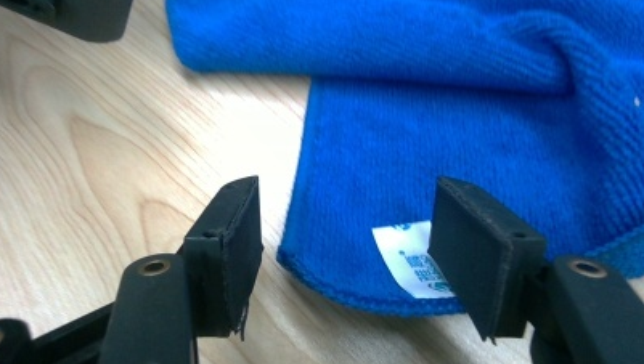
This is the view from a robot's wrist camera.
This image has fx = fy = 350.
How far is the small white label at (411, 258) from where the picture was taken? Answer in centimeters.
It's about 9.4 cm away.
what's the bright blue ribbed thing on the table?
It's a cloth that looks like a towel, partly folded over.
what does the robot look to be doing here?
The gripper seems to be lining up to grasp or fold a cloth by its corner.
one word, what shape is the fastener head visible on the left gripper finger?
Round
